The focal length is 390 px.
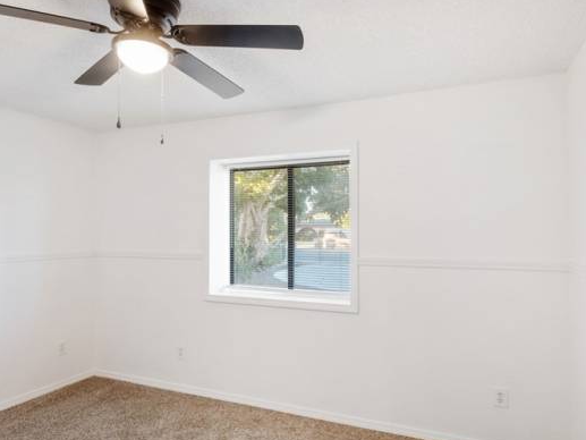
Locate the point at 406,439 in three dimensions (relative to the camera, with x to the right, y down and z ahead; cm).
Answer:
(74, 144, 250)

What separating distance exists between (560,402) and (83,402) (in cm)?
334

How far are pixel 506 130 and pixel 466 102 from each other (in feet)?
0.98

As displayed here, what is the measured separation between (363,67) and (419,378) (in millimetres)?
1982

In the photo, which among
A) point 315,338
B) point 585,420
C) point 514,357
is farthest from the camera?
point 315,338

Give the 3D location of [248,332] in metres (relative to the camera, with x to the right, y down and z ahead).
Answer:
(-0.35, 0.90, 3.06)

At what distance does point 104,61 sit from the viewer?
1.77 meters

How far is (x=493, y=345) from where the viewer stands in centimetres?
239

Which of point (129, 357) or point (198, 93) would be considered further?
point (129, 357)

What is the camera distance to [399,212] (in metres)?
2.67

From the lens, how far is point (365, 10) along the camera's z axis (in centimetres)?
172

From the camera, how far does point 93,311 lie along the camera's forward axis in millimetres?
3647

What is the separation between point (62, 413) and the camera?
2.82 m

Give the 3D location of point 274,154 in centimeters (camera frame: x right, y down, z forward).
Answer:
(-14, -50, 308)

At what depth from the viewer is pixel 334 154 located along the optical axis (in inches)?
118

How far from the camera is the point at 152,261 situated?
3.45 m

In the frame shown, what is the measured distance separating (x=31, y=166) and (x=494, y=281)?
3.57 meters

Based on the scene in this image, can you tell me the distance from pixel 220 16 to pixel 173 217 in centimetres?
200

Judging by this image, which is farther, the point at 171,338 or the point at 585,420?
the point at 171,338

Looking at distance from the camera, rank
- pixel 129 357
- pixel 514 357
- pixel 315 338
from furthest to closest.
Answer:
pixel 129 357
pixel 315 338
pixel 514 357

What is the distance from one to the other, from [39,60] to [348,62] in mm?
1710

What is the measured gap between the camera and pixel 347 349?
9.01ft

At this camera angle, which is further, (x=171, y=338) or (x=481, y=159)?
(x=171, y=338)
